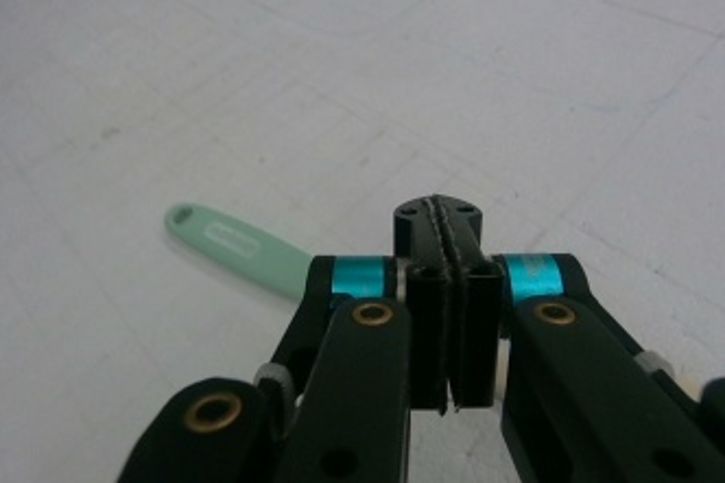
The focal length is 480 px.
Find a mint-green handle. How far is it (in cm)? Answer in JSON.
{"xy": [243, 248], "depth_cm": 17.1}
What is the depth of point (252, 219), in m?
0.18
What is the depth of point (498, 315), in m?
0.07
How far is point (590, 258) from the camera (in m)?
0.15
